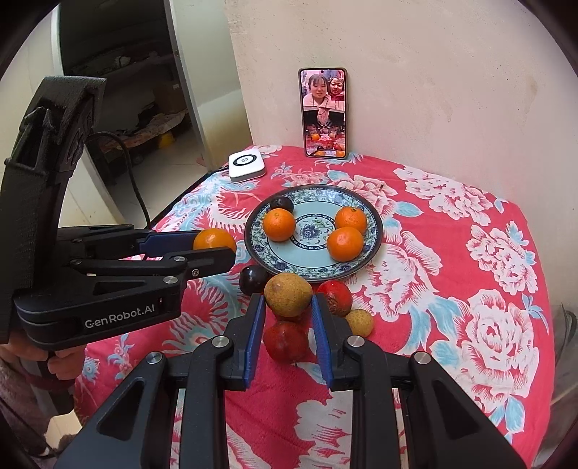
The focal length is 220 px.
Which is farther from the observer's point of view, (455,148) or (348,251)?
(455,148)

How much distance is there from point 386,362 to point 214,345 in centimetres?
6.3

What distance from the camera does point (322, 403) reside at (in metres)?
0.129

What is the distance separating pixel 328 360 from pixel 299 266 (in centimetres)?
14.5

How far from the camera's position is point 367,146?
339 mm

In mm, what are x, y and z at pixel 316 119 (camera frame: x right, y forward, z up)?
(44, 325, 204)

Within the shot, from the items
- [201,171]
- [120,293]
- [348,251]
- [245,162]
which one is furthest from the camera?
[201,171]

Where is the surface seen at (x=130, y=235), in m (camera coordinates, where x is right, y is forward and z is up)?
(-0.119, 0.135, 0.005)

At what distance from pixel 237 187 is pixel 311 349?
26.2 centimetres

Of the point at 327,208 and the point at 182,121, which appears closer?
the point at 327,208

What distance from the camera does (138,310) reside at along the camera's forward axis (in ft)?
0.244

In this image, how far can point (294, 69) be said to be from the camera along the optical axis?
0.952 ft

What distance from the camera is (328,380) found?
0.065 meters

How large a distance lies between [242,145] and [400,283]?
1.718 m

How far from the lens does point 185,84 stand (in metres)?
1.033

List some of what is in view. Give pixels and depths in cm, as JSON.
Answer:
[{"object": "brownish-yellow fruit", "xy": [288, 294], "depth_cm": 11.3}, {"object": "bench", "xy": [469, 324], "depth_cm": 14.4}]

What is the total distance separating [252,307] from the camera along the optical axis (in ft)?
0.341

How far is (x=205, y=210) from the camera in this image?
301 mm
